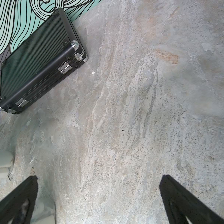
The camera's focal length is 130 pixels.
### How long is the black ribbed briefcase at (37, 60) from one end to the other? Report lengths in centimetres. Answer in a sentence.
It comes to about 28.8 cm.

